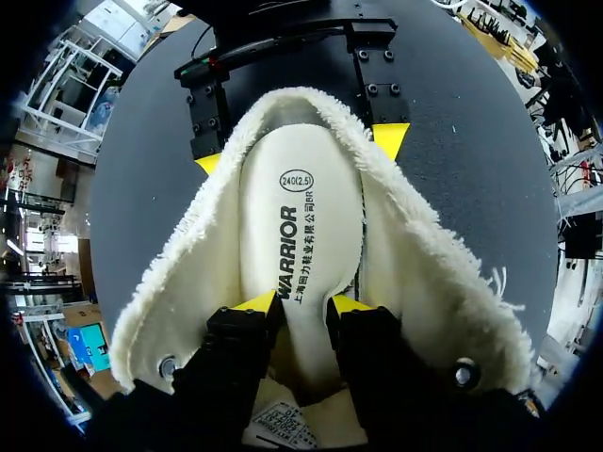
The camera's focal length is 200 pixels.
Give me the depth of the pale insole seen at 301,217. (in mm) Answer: 99 mm
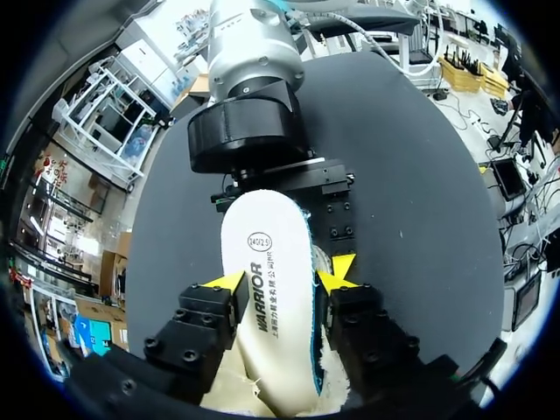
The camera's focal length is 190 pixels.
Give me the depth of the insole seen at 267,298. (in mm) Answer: 100 mm
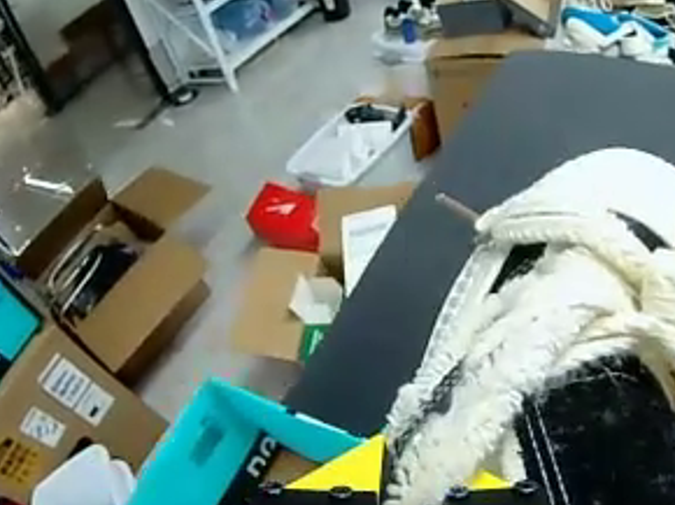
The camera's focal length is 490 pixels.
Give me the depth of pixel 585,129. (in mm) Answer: 652 mm
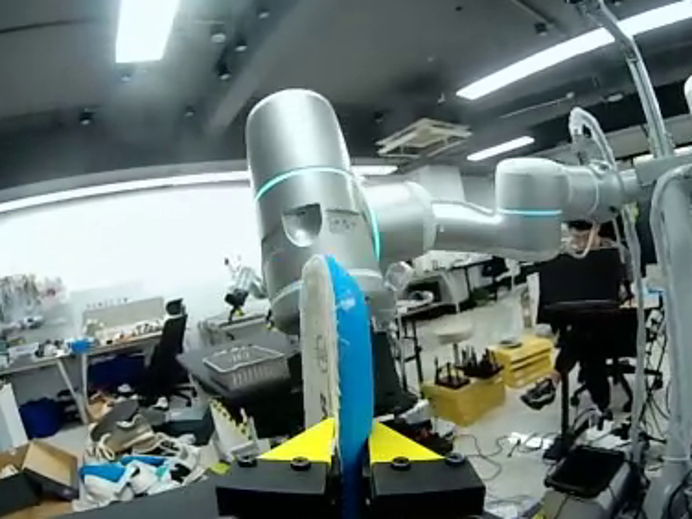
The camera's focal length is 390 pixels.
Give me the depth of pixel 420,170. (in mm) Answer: 6393 mm
